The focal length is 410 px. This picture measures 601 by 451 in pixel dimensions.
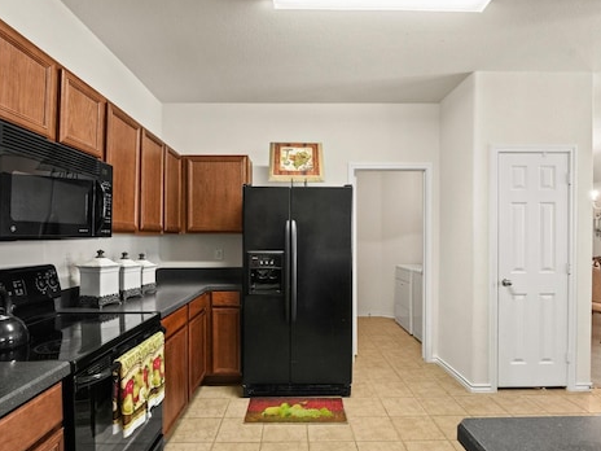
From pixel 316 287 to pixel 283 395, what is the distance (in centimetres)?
93

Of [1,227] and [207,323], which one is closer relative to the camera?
[1,227]

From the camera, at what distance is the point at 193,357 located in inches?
118

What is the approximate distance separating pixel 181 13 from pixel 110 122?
826 mm

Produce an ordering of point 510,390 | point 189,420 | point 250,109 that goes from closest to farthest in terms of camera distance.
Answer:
point 189,420 < point 510,390 < point 250,109

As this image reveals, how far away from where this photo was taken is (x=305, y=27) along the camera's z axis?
9.09 feet

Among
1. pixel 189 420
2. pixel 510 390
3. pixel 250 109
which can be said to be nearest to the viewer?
pixel 189 420

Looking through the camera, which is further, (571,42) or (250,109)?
(250,109)

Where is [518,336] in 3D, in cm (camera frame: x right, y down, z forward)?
(182, 93, 342)

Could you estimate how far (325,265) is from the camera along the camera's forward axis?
10.9 feet

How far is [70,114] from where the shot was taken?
6.63 ft

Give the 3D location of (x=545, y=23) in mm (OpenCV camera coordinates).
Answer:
(1599, -1309, 2746)

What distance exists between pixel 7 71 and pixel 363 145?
127 inches

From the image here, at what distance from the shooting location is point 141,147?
2.91m

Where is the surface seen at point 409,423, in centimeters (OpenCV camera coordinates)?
(76, 137, 283)

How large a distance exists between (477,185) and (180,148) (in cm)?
283

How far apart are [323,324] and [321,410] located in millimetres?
638

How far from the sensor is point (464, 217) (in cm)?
363

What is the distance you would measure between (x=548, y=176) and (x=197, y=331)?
10.2 feet

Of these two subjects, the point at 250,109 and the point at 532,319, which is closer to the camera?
the point at 532,319

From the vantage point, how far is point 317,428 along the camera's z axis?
276cm

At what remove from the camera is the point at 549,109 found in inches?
138

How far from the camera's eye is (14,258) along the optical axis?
81.9 inches
